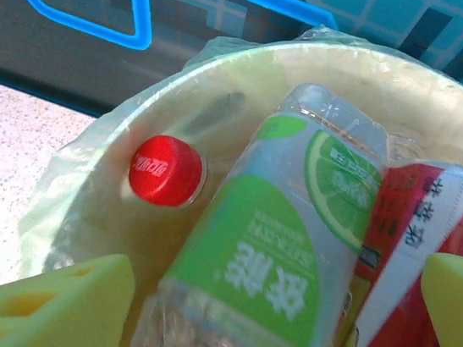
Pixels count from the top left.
the red cap seen at <166, 170> gripper-relative location: Left by 45 mm / up by 3 mm / forward by 50 mm
the red-labelled bottle seen at <440, 228> horizontal offset from tool tip: Right by 55 mm
the red-labelled bottle seen at <440, 228> distance from lens: 111 mm
